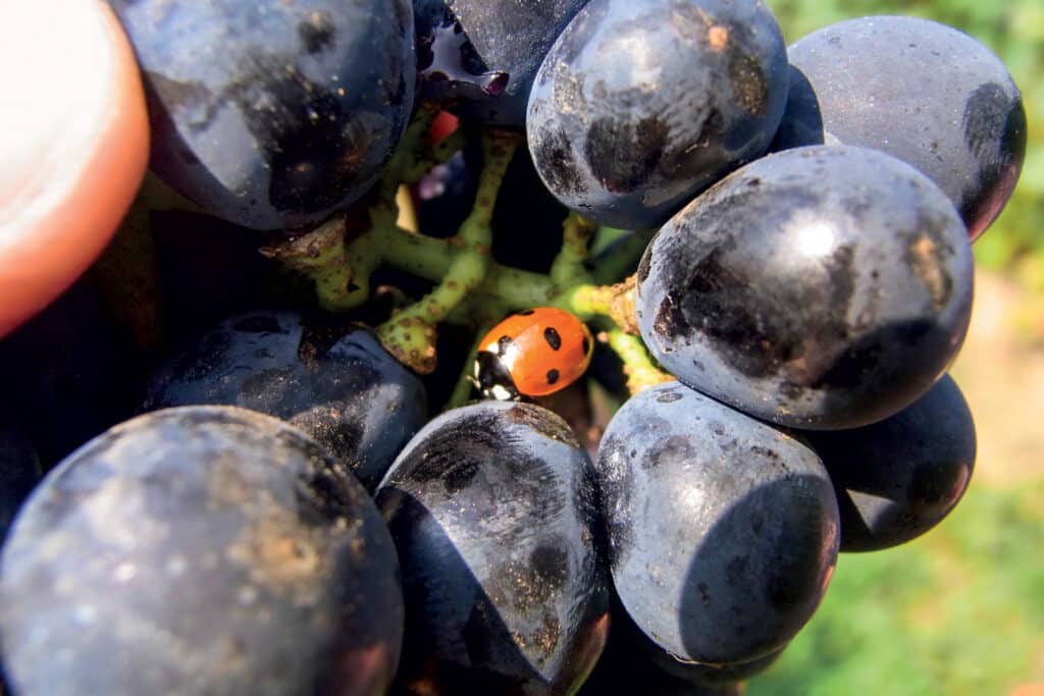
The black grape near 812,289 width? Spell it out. Two centimetres.
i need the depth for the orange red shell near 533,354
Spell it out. Nine centimetres.
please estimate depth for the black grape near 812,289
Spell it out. Seven centimetres.
